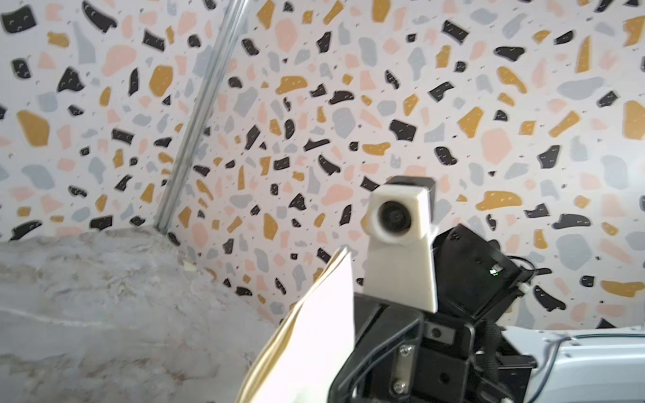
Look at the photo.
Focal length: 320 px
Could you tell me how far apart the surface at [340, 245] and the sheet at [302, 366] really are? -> 631 mm
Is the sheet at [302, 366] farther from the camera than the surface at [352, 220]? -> nope
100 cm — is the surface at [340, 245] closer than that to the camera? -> yep
